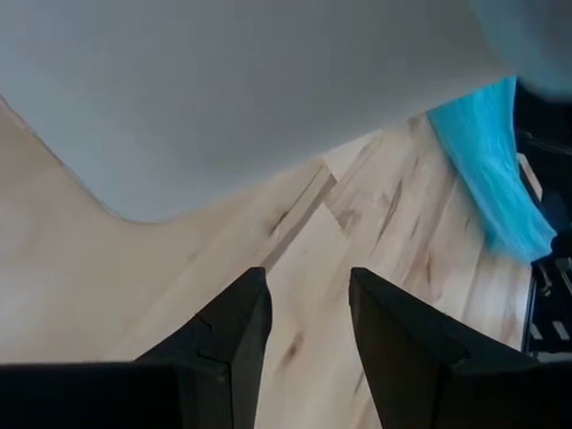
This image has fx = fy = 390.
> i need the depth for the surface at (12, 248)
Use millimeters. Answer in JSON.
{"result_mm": 170}
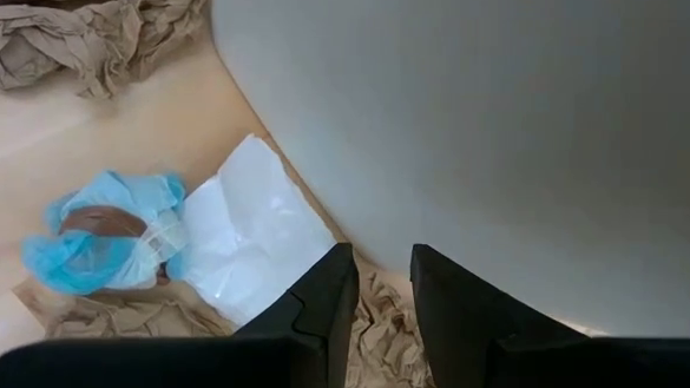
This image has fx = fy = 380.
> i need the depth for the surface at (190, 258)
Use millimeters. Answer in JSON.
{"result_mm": 170}
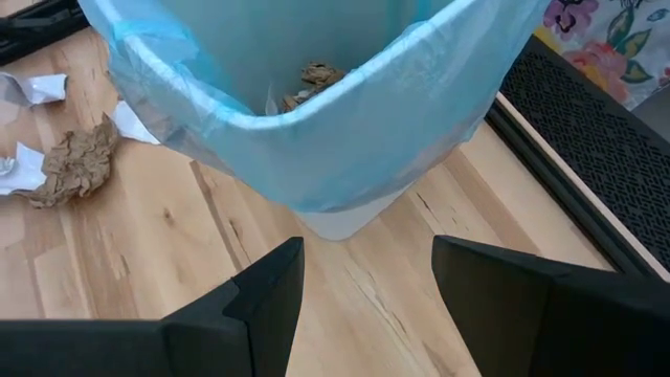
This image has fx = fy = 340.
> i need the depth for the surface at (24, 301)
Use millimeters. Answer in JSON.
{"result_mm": 401}
